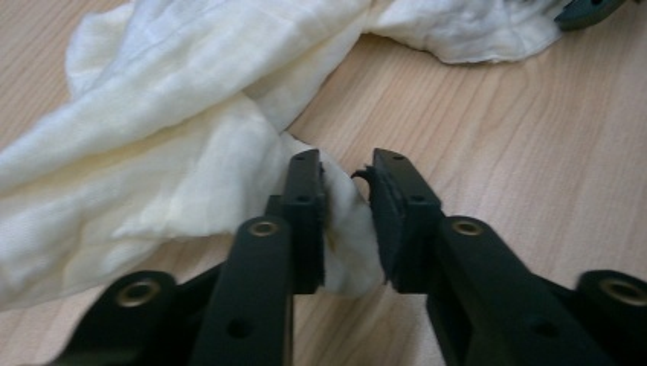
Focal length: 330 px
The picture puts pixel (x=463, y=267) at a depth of 61mm.
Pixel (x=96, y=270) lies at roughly 90mm from the camera.
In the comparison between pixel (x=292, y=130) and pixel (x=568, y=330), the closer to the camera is pixel (x=568, y=330).
